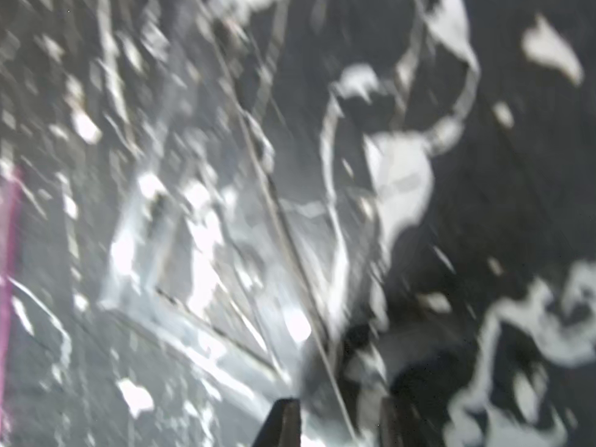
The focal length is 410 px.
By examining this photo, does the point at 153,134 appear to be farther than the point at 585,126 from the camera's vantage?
Yes

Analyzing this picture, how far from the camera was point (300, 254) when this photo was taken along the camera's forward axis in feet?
0.328

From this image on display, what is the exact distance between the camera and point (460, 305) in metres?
0.089

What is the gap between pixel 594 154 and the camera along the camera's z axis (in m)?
0.071

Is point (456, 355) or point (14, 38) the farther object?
point (14, 38)

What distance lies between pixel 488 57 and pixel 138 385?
127mm

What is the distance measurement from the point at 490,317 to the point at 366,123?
4.8 centimetres

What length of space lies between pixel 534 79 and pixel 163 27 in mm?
82

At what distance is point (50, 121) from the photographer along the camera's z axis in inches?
4.63

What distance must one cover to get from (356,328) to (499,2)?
72 millimetres

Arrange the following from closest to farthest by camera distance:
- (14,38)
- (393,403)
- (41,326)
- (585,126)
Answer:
(585,126) < (393,403) < (14,38) < (41,326)

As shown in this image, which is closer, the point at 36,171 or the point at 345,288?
the point at 345,288

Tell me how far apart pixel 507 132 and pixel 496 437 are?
2.57 inches

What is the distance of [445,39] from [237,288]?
2.92 inches

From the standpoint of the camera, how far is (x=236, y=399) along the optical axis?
120 millimetres

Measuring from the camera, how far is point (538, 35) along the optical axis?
0.225 feet

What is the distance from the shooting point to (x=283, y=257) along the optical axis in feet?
0.335

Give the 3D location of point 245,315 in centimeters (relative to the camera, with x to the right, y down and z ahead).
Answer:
(-1.3, 2.2, 11.1)

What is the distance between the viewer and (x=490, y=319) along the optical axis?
8.7 centimetres

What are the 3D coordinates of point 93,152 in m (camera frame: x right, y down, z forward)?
(-0.054, -0.018, 0.115)

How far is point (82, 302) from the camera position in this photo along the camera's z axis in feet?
0.434

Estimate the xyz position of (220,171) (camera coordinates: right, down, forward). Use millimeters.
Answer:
(-18, -12, 102)

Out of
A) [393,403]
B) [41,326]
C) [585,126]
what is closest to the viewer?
[585,126]
